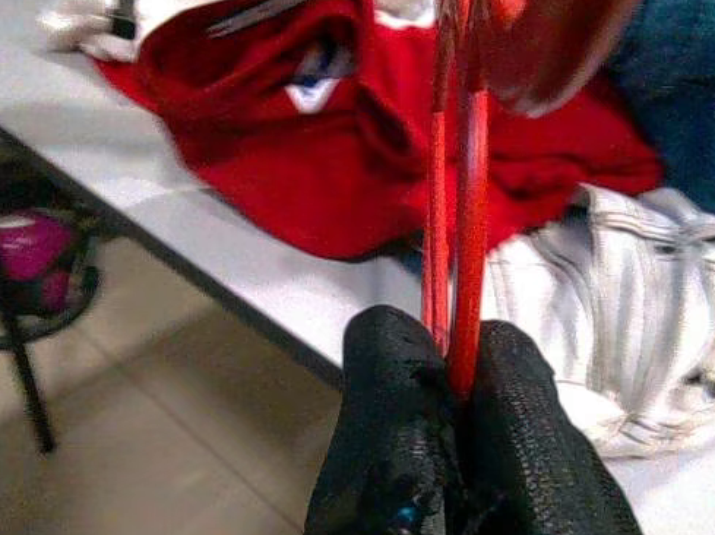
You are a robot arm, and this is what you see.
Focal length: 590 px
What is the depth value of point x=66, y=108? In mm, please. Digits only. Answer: 436
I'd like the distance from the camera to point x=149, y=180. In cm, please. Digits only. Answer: 36.1
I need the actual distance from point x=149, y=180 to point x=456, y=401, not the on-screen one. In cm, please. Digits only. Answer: 32.4
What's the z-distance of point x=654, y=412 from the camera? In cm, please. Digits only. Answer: 21.9
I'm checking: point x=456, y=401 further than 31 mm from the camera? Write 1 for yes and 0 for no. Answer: 1
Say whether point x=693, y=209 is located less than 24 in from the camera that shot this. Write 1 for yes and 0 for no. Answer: 1
